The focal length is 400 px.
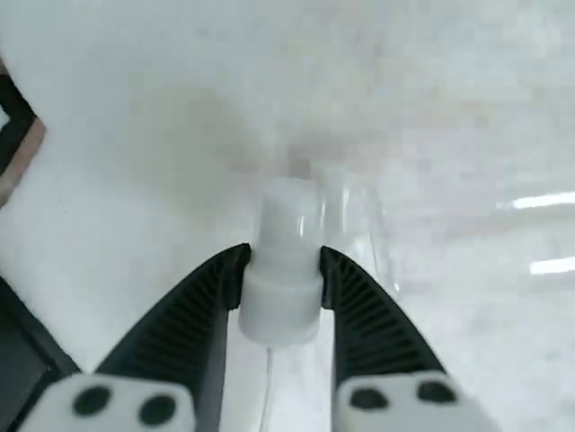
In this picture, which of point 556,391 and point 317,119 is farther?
point 556,391

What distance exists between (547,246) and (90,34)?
177mm

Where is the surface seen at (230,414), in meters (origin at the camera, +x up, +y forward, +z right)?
(-0.095, 0.195, -0.031)

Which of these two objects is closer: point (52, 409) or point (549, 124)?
point (52, 409)

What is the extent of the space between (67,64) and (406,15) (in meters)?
0.106

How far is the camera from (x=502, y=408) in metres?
0.191

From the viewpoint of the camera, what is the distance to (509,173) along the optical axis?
145 mm

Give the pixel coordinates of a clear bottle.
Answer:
[363,229]

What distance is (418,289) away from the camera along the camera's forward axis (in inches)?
6.47

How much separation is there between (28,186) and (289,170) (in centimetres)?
9.5

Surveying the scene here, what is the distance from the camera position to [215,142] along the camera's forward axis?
139 mm

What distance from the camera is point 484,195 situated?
14.8 cm

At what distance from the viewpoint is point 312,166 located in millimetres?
144

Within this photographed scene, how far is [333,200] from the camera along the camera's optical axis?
14.9 centimetres

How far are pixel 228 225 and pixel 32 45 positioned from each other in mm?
84

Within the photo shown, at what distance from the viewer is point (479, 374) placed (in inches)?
7.19

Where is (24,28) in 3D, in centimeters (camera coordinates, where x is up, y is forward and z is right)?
(5.8, 12.5, -8.4)

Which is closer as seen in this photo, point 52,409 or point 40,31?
point 52,409
